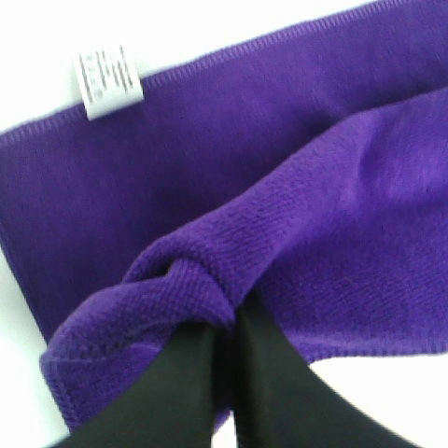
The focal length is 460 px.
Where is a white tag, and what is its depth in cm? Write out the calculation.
Pixel: (109, 82)
Opposite edges: (99, 48), (116, 109)
Span in pixels = √((116 − 99)² + (109 − 48)²) = 63 px
Physical span ≈ 2.9 cm
Depth = focal length × physical span ÷ span in pixels = 460 × 2.9 ÷ 63 = 21.2 cm
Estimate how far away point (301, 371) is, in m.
0.081
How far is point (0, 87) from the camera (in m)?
0.196
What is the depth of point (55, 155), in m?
0.197
